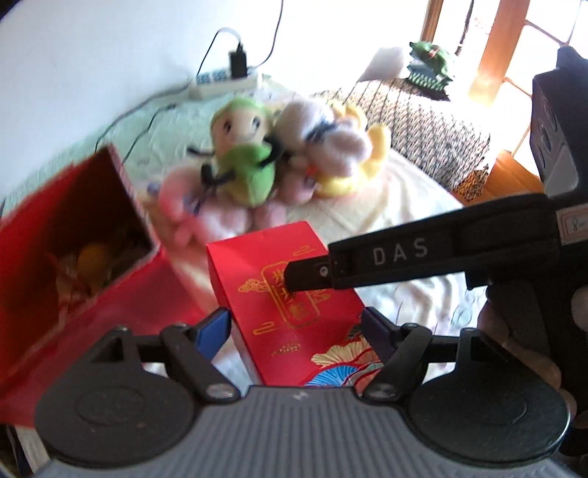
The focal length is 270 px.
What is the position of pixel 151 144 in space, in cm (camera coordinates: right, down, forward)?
(-29.1, -19.3, 44.4)

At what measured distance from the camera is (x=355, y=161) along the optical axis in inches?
11.90

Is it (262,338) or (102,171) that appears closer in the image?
(262,338)

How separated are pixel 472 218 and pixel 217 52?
76.2cm

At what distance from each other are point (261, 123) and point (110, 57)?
48.8 cm

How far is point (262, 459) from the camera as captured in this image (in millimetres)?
39

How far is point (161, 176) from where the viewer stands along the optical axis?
1.297ft

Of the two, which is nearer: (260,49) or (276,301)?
(276,301)

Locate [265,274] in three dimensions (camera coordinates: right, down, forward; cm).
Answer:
(-2.2, 1.7, 16.0)

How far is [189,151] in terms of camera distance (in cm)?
27.9

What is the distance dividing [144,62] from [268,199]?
1.730 ft

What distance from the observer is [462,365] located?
0.066 meters

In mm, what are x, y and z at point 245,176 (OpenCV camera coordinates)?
(-61, -72, 280)

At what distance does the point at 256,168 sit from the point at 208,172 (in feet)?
0.169

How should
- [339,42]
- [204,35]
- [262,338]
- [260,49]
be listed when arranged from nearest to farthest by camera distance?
[262,338] < [204,35] < [260,49] < [339,42]

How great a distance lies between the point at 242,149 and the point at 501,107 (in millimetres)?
1454

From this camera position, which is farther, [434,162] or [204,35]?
[434,162]

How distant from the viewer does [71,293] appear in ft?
0.776

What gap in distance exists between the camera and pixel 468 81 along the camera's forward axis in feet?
3.275

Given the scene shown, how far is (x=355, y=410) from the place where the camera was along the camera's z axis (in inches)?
2.11

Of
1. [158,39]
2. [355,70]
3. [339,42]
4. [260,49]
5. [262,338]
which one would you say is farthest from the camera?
[355,70]

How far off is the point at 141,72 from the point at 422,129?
32.29 inches

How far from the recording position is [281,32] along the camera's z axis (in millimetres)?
632
